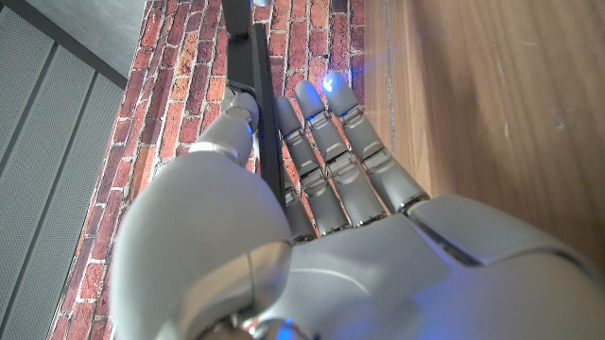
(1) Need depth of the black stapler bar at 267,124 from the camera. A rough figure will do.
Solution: Approx. 12 cm
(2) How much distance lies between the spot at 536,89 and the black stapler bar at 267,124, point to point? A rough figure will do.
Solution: Approx. 12 cm
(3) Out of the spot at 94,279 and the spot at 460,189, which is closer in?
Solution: The spot at 460,189
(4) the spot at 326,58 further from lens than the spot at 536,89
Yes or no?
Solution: Yes
